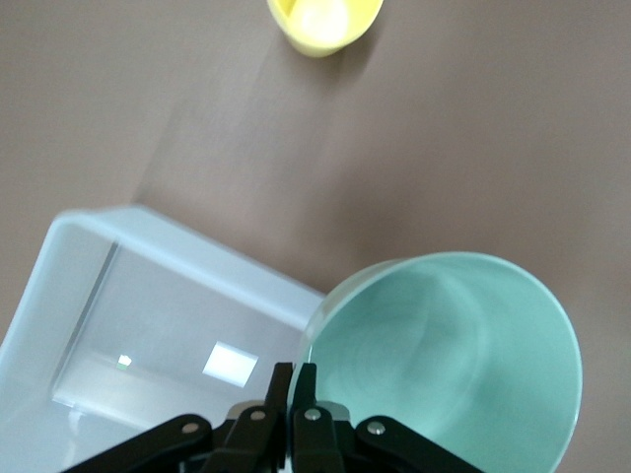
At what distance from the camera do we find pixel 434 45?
32.9 centimetres

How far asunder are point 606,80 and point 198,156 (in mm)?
377

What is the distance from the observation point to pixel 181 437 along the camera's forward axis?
0.343 ft

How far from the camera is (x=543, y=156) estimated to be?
1.183 ft

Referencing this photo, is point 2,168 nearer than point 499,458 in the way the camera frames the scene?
No

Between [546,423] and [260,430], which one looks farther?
[546,423]

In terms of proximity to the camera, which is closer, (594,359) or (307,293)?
(307,293)

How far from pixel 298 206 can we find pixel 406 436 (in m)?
0.268

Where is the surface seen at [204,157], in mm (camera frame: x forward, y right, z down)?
(338, -101, -74)

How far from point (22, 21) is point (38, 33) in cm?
1.3

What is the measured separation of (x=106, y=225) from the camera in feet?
0.827

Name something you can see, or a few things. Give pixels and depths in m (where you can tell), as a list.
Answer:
- bowl (444,355): 0.188 m
- clear bin (149,246)
- cup (321,21): 0.315 m

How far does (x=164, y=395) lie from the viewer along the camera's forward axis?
15.44 inches

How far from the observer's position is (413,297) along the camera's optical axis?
18.4 centimetres

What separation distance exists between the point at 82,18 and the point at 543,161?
1.382 ft

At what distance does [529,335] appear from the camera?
0.164 metres

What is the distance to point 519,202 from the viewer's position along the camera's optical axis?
1.214 feet

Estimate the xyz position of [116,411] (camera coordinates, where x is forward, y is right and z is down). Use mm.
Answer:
(392, -209, 177)
